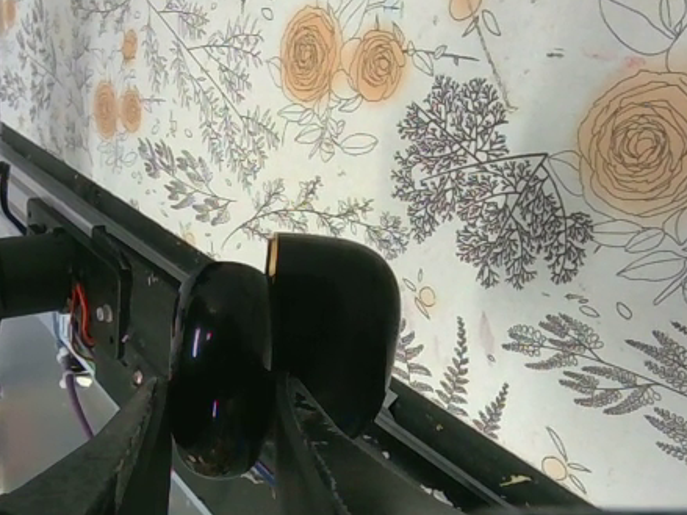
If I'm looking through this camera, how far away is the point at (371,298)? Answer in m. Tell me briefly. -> I'd say 0.143 meters.
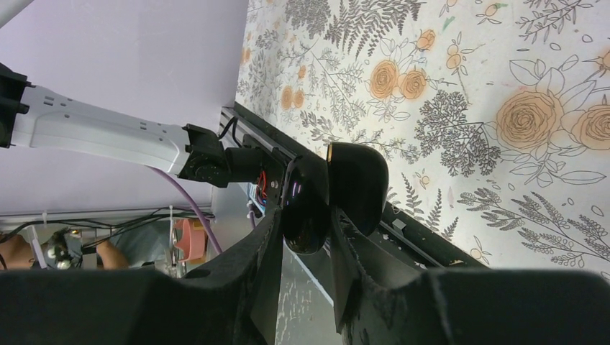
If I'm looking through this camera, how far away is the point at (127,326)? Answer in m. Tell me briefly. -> I'd say 0.030 meters.
